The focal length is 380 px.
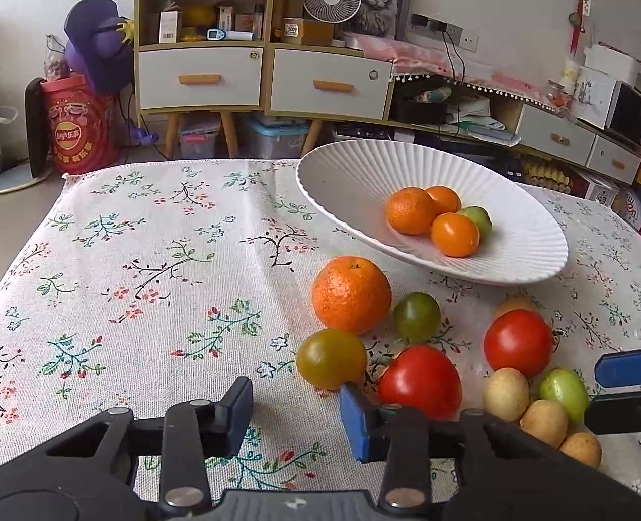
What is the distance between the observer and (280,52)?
0.944m

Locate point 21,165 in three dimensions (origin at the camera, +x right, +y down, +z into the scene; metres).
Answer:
(-1.103, -0.398, 1.044)

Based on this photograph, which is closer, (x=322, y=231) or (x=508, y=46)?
(x=322, y=231)

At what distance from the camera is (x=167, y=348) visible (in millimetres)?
170

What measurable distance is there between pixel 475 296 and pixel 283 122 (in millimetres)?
1043

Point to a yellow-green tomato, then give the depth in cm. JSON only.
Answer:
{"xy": [331, 359], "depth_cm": 15.2}

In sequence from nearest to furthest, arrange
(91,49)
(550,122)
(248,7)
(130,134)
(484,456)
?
(484,456) → (91,49) → (248,7) → (130,134) → (550,122)

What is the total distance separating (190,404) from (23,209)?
3.743 feet

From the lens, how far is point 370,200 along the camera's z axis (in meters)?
0.291

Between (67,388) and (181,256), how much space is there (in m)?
0.114

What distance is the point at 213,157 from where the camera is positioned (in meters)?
1.141

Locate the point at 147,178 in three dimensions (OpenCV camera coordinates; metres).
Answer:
(-0.159, -0.080, 0.319)

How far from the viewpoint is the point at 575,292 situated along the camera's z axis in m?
0.264

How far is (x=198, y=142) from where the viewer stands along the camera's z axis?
1.100 metres

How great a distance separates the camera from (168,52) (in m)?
0.870

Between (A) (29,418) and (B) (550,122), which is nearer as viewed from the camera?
(A) (29,418)

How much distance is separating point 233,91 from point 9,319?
981 mm

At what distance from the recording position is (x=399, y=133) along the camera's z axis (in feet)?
3.902
